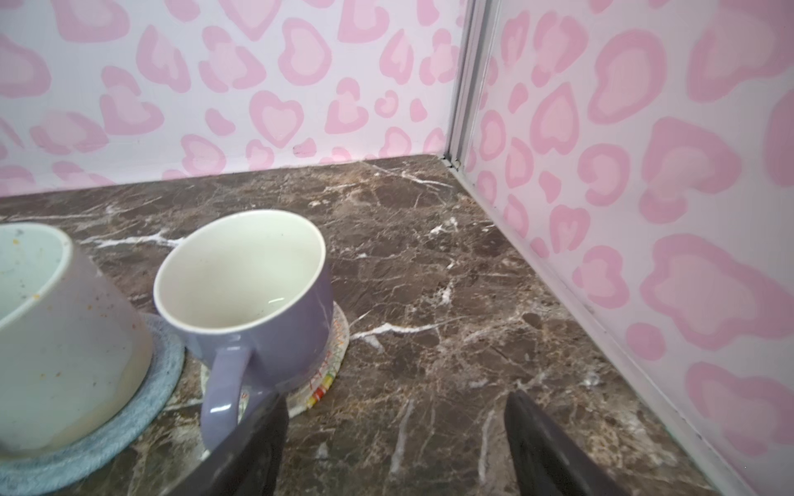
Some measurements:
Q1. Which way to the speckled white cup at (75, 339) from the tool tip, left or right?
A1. left

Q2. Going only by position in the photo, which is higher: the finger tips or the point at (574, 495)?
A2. the finger tips

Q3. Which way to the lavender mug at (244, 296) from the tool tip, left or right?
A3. left

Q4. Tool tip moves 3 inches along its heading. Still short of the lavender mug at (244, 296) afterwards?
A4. yes

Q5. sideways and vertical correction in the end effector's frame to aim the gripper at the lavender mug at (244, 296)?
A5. 11.1 centimetres left; 3.9 centimetres down

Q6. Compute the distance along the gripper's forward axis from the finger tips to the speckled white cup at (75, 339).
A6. 4.5 centimetres

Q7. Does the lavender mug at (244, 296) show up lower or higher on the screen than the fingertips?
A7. higher

